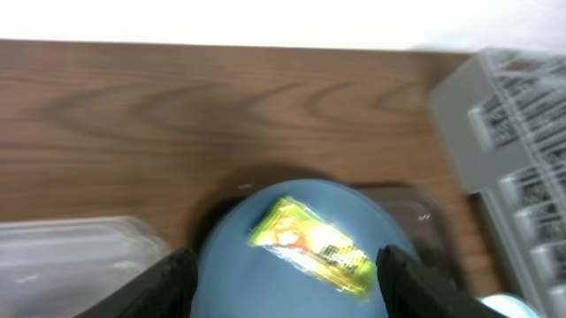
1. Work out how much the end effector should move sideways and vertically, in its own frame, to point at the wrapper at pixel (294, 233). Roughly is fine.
right 1 cm and down 12 cm
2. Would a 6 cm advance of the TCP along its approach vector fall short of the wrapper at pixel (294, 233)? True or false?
true
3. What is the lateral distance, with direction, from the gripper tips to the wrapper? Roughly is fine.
right 1 cm
